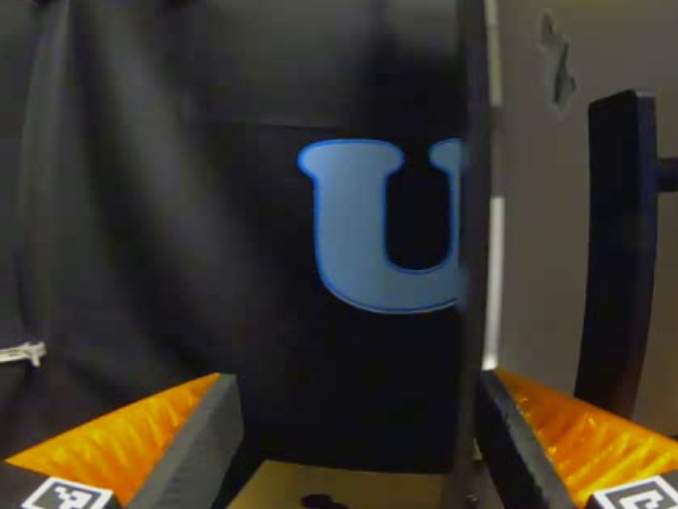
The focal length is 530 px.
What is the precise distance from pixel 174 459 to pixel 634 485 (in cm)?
8.9

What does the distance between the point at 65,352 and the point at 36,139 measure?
446mm

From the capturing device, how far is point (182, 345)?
92.5cm

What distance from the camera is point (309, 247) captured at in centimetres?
89.7

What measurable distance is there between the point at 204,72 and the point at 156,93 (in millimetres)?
95

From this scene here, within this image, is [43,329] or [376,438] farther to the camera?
[376,438]

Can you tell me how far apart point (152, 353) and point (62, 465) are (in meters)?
0.896

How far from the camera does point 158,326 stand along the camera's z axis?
35.97 inches

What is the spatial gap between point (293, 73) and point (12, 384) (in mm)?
806

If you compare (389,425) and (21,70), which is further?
(389,425)

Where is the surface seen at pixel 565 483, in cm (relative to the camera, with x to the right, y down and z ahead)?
(4.1, 5.4, 8.6)

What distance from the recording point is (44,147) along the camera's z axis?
79.4 centimetres

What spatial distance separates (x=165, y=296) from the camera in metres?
0.904

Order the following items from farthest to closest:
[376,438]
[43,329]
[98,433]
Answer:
[376,438], [43,329], [98,433]

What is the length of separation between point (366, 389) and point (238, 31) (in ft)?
2.524

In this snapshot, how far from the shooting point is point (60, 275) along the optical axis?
85.7cm

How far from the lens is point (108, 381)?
3.007 feet

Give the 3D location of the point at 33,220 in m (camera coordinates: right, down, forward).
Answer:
(-0.534, -0.037, 0.803)

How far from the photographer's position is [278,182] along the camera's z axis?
2.865ft

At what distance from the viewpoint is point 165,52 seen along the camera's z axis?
0.815 m

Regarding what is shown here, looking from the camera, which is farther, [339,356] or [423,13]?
[339,356]

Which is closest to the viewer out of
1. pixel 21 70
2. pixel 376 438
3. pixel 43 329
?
pixel 21 70

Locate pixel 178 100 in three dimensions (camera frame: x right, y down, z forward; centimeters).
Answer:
(-28.4, -29.2, 83.5)
